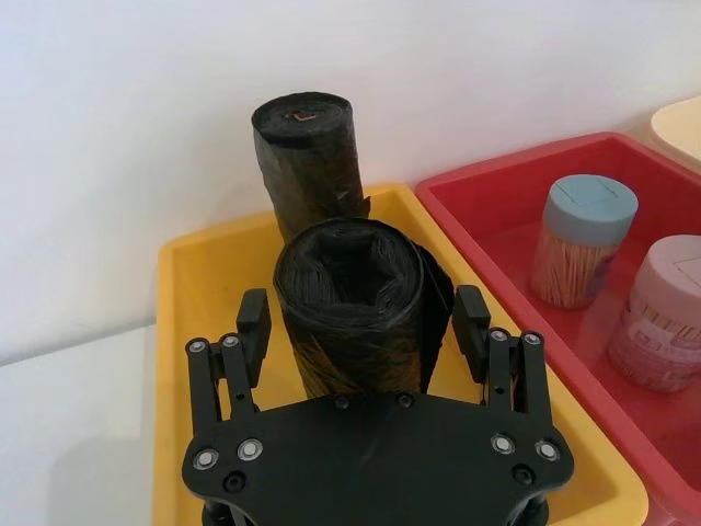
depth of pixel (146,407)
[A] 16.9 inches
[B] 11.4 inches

[B]

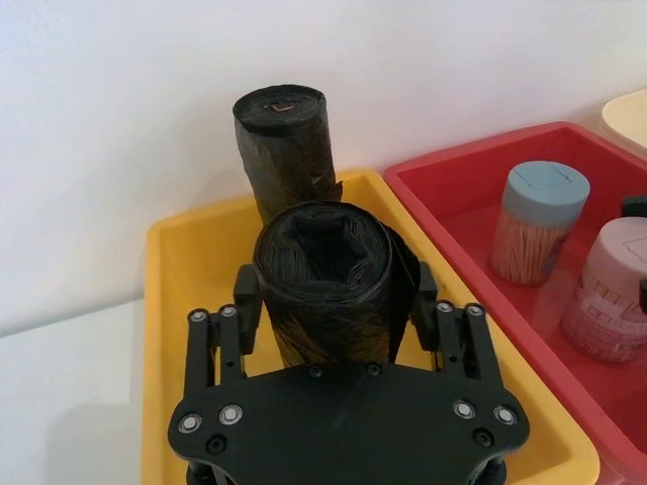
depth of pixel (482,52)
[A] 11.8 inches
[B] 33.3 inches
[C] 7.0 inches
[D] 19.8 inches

[A]

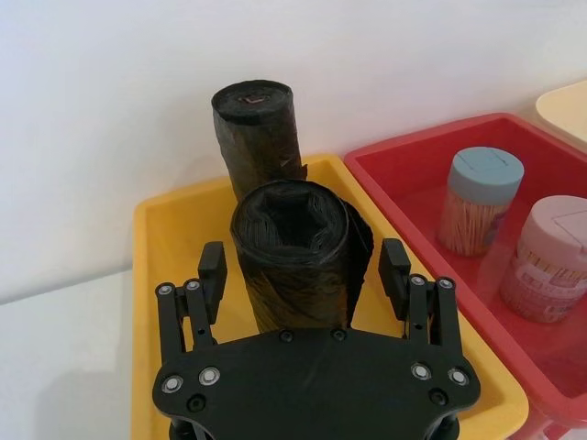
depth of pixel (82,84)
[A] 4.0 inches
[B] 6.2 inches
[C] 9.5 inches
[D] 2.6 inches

[C]

